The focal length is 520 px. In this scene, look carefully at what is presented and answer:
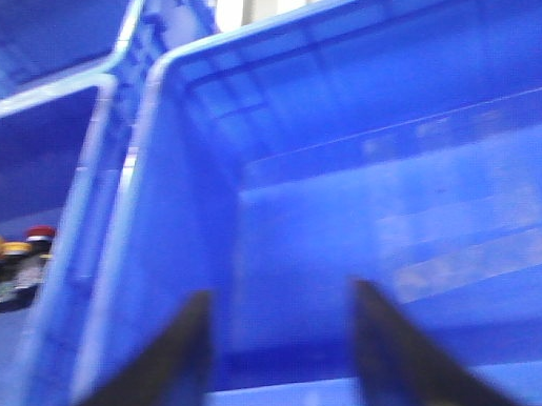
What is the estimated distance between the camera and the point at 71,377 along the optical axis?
0.37m

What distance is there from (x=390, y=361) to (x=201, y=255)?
38.2 centimetres

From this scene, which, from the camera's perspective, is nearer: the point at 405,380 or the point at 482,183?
the point at 405,380

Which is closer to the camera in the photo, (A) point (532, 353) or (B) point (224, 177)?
(A) point (532, 353)

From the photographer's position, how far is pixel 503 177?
0.46 meters

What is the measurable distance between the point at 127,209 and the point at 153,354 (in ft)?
1.01

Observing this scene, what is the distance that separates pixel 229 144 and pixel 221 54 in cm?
11.4

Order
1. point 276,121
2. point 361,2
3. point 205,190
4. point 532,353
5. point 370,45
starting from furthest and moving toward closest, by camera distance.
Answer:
point 276,121, point 205,190, point 370,45, point 361,2, point 532,353

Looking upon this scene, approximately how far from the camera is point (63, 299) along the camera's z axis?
372mm

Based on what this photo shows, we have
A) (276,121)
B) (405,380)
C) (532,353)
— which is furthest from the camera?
(276,121)

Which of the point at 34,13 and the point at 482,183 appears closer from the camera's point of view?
the point at 482,183

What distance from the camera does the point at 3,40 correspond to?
0.86 meters

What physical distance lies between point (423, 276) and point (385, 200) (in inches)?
3.35

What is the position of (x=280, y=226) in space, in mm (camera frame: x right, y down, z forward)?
(9, 24, 520)

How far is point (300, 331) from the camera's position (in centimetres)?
45.4

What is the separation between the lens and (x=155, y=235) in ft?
1.30

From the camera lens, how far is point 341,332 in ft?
1.44

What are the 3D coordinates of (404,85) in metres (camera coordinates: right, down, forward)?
(0.126, -0.110, 0.484)

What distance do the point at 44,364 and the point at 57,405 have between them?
0.03 metres

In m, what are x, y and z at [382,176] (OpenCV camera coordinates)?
(0.109, -0.026, 0.505)

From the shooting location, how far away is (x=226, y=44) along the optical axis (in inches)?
17.88

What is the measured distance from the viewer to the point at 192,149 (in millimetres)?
482

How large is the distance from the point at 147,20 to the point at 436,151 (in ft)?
1.13
